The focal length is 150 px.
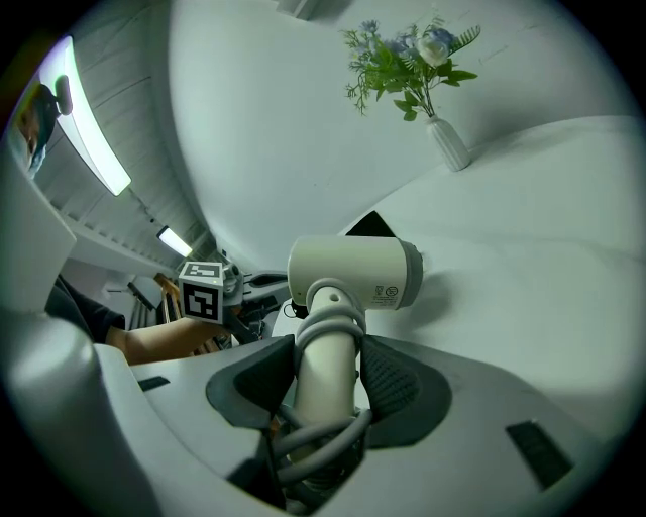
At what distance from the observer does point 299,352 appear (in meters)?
0.10

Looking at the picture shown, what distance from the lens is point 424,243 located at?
0.745ft

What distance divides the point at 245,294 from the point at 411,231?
322 mm

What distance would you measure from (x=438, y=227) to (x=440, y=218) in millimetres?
23

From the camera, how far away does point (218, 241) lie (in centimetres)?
265.8

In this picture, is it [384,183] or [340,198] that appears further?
[340,198]

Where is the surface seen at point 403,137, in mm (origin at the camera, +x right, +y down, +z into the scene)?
(224, -340, 333)

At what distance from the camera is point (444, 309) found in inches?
5.45

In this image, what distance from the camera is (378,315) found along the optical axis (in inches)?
8.43

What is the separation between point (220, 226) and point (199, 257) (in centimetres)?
190.1

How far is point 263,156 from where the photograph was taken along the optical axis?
632mm

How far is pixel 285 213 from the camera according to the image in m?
0.93

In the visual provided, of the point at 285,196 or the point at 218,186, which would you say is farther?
the point at 218,186

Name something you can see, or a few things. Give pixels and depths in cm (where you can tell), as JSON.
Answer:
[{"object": "white hair dryer", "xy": [353, 271], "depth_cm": 12.5}, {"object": "grey cord", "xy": [314, 434]}]

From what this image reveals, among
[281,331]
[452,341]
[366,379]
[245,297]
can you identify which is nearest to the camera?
[366,379]

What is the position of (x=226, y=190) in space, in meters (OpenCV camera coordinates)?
(-0.792, -0.561, 1.065)

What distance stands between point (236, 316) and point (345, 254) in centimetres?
20.4

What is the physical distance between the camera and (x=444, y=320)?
0.13 meters
